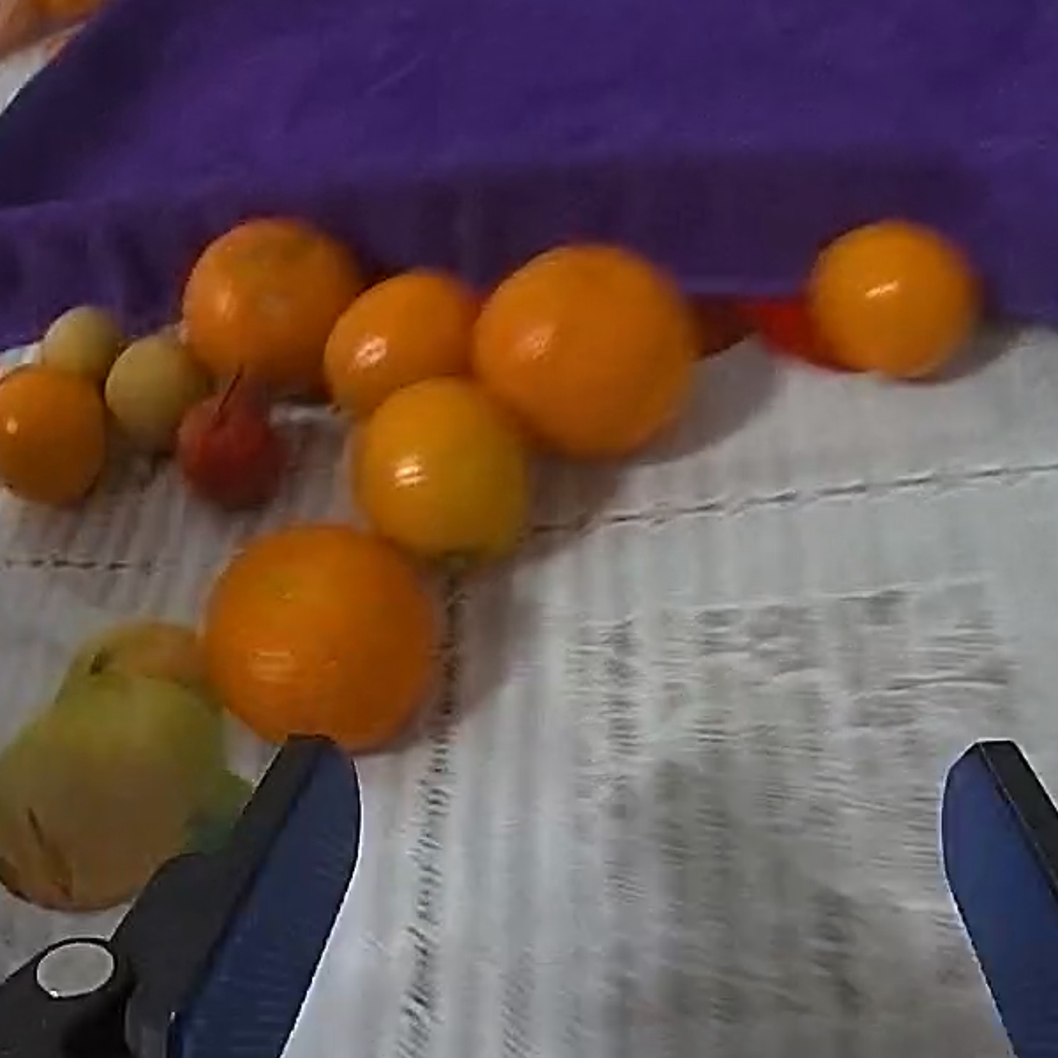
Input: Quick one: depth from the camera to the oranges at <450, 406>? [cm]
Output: 19.3 cm.
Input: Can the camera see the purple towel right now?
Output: Yes.
